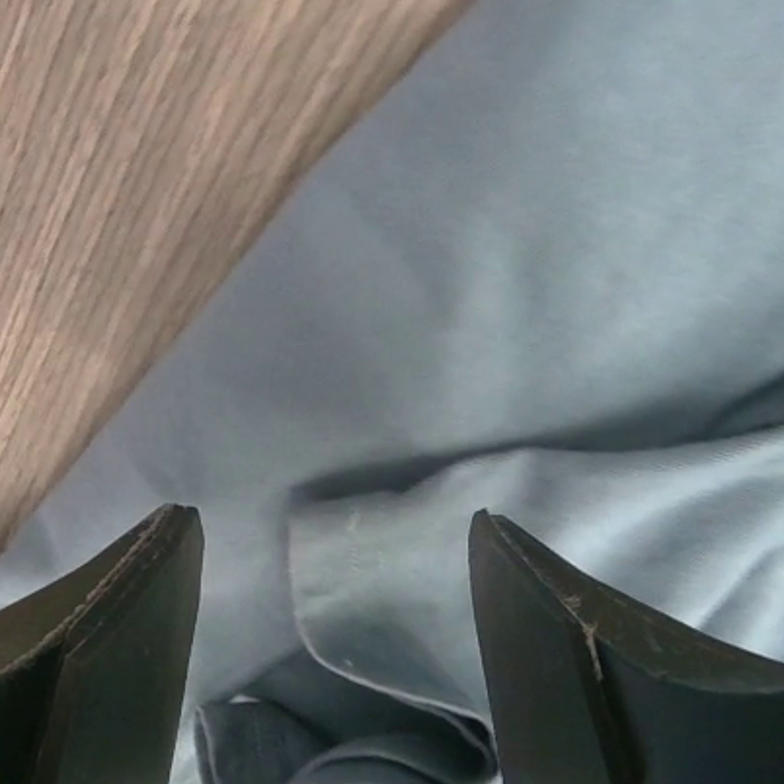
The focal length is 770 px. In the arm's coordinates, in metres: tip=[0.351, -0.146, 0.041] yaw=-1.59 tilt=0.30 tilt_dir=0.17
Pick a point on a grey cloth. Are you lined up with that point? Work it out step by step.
Grey cloth: pixel (625, 287)
Spot straight below the gripper: (341, 444)
Gap right in the picture ≈ 0.053 m
Gap up in the picture ≈ 0.041 m
Picture right, in the arm's axes = (cos(yaw), sin(yaw)) = (cos(-1.59), sin(-1.59)) = (-0.019, -1.000)
Picture up, in the arm's axes = (-sin(yaw), cos(yaw)) = (1.000, -0.019)
Move = gap right × picture right + gap up × picture up = 0.053 × (-0.019, -1.000) + 0.041 × (1.000, -0.019) = (0.040, -0.054) m
Goal = tip + move = (0.351, -0.146) + (0.040, -0.054) = (0.391, -0.200) m
Distance to move = √(0.040² + (-0.054)²) = 0.067 m
Lined up (within 0.02 m)? 0.067 ≥ 0.02, so no
